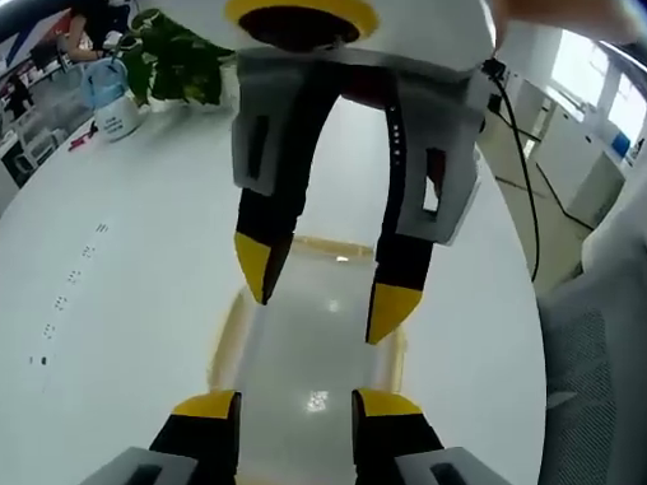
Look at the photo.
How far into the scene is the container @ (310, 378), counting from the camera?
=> 20.2 centimetres.
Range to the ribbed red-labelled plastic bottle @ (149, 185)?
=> Not in the image.
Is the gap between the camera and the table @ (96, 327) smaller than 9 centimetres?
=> No.
